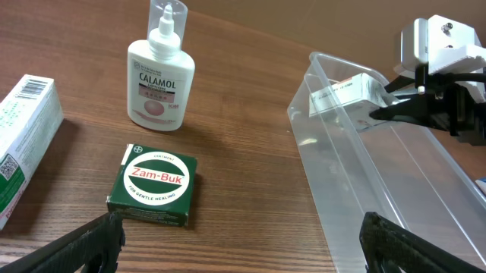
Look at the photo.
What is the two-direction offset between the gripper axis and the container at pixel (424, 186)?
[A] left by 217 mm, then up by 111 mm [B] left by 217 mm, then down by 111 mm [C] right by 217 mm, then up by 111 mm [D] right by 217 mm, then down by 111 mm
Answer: D
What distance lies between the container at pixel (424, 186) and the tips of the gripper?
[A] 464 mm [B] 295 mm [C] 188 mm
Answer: B
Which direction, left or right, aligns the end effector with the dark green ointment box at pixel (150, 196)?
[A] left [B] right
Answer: A
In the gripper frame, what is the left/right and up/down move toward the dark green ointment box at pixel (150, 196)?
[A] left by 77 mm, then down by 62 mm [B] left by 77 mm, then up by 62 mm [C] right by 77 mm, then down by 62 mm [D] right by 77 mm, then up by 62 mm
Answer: A
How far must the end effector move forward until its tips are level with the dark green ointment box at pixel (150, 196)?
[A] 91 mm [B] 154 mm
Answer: A
